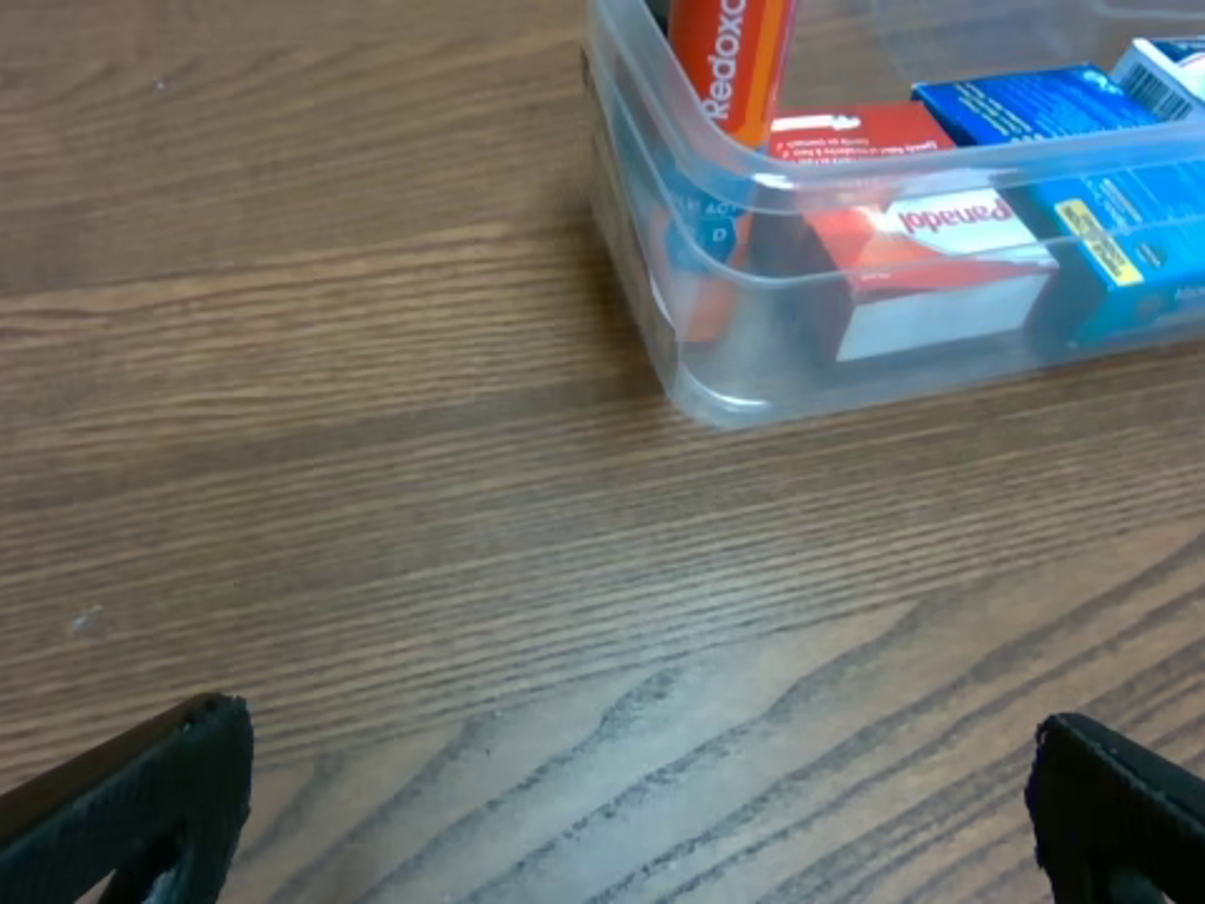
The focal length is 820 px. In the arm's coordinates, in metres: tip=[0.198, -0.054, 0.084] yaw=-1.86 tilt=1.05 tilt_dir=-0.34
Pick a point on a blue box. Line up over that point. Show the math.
Blue box: at (1156, 279)
Going straight down, the gripper lands at: (588, 859)
Offset right in the picture ≈ 0.161 m
Offset up in the picture ≈ 0.155 m
Picture right, in the arm's axes = (cos(yaw), sin(yaw)) = (cos(-1.86), sin(-1.86)) = (-0.285, -0.958)
Picture up, in the arm's axes = (-sin(yaw), cos(yaw)) = (0.958, -0.285)
Move = offset right × picture right + offset up × picture up = 0.161 × (-0.285, -0.958) + 0.155 × (0.958, -0.285) = (0.103, -0.198) m
Goal = tip + move = (0.198, -0.054) + (0.103, -0.198) = (0.301, -0.252) m
Length of the move = √(0.103² + (-0.198)²) = 0.223 m
Lined up before moving (within 0.02 m)? 0.223 ≥ 0.02, so no
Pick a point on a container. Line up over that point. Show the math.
Container: at (749, 377)
Going straight down, the gripper lands at: (588, 859)
Offset right in the picture ≈ 0.038 m
Offset up in the picture ≈ 0.116 m
Picture right, in the arm's axes = (cos(yaw), sin(yaw)) = (cos(-1.86), sin(-1.86)) = (-0.285, -0.958)
Picture up, in the arm's axes = (-sin(yaw), cos(yaw)) = (0.958, -0.285)
Move = offset right × picture right + offset up × picture up = 0.038 × (-0.285, -0.958) + 0.116 × (0.958, -0.285) = (0.100, -0.069) m
Goal = tip + move = (0.198, -0.054) + (0.100, -0.069) = (0.298, -0.123) m
Length of the move = √(0.100² + (-0.069)²) = 0.121 m
Lined up before moving (within 0.02 m)? 0.121 ≥ 0.02, so no
